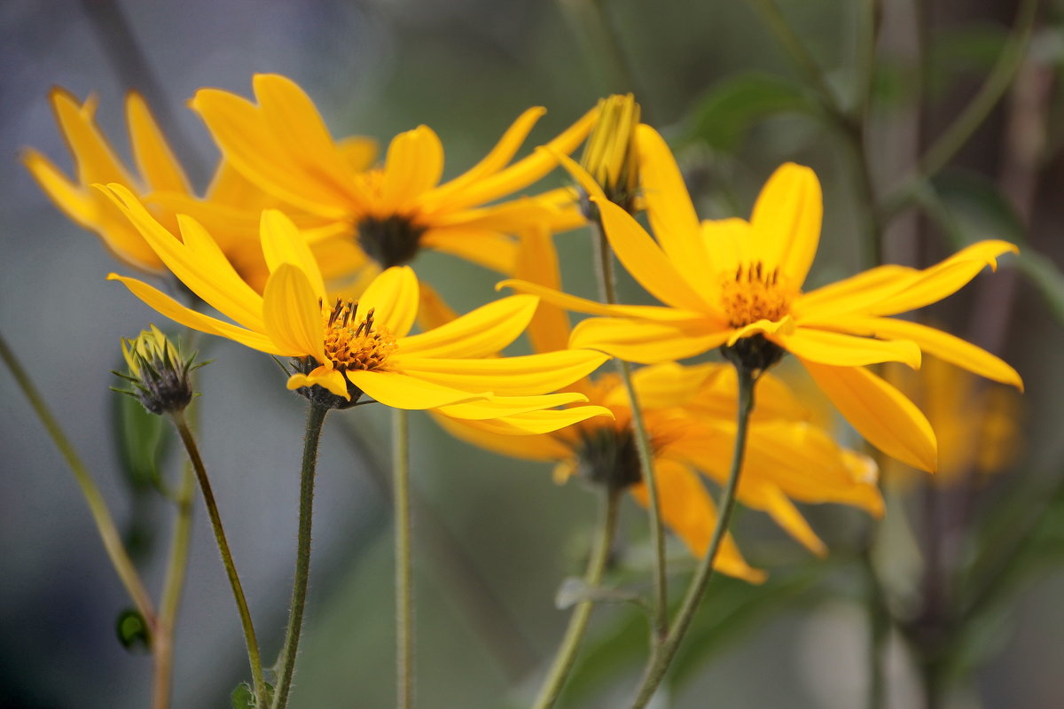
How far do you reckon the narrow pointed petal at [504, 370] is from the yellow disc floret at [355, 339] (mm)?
about 24 millimeters
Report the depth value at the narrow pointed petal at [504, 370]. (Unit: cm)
about 19.7 centimeters
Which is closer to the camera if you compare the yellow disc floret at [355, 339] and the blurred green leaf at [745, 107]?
the yellow disc floret
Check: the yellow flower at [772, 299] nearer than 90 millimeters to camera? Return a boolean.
false
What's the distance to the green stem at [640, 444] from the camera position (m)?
about 0.206 meters
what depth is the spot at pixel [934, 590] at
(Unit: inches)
about 15.0 inches
